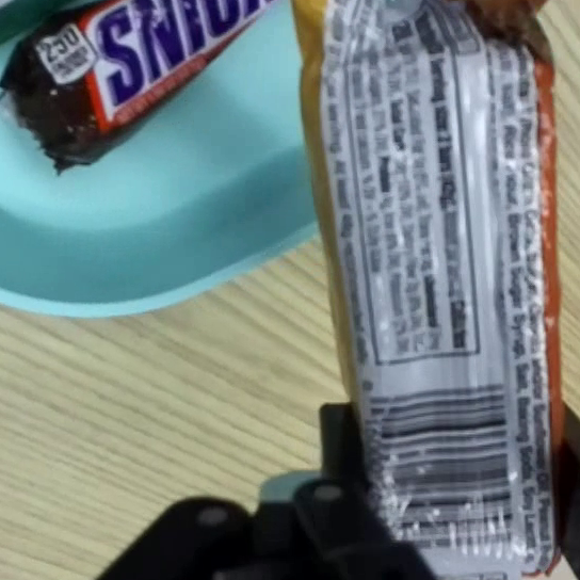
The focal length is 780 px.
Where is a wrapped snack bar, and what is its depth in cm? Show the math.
Location: (445, 247)
Edge pixels: (331, 292), (558, 283)
Size in pixels = √((558 − 331)² + (292 − 283)²) = 227 px
True size ≈ 4.0 cm
Depth = focal length × true size ÷ size in pixels = 780 × 4.0 ÷ 227 = 13.7 cm
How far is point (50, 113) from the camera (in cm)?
17.6
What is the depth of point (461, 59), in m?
0.123
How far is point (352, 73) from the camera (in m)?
0.126
